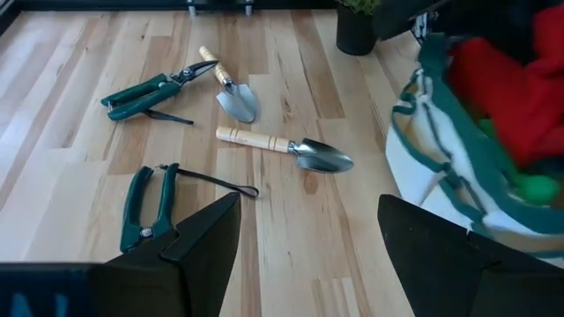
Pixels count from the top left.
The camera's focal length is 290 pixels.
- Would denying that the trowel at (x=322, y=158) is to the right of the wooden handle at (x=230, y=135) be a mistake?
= yes
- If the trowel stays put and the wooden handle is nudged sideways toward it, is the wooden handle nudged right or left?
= right
